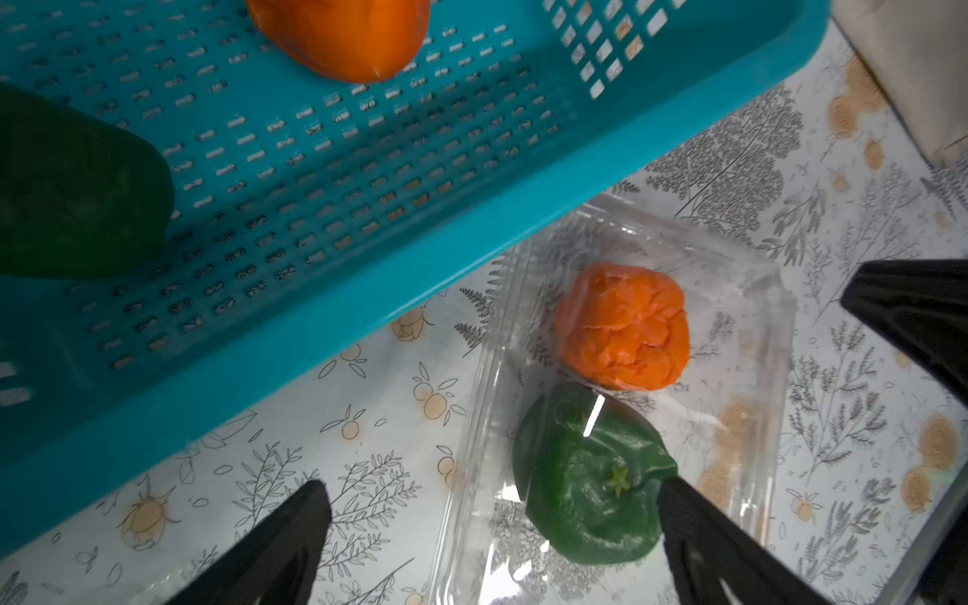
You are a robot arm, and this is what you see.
Input: Under 30 centimeters from my fingertips to the orange fruit at (354, 41)? Answer in JSON.
Output: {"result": true}
Input: Please say if the container at (717, 414) is on the left or right of the tool. Answer in JSON.
Output: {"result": "right"}
Input: Tell me whether the jaws would still fall short of the container at (717, 414) once pushed 6 centimeters along their axis. Answer in JSON.
Output: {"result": true}
